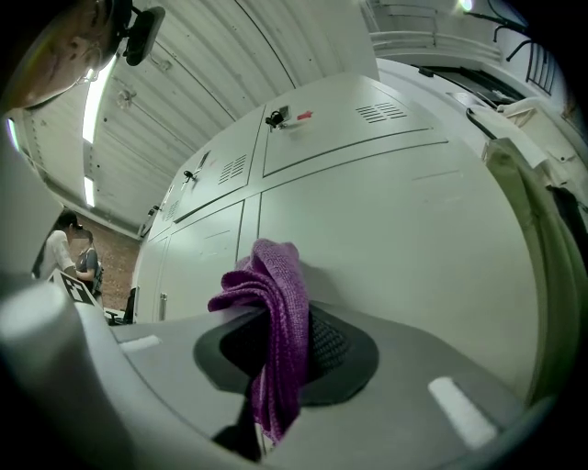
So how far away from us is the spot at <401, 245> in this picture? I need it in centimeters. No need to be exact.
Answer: 10 centimeters
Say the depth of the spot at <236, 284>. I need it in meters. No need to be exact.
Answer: 0.10 meters
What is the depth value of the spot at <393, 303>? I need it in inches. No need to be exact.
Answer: 3 inches
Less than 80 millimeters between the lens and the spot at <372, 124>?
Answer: No
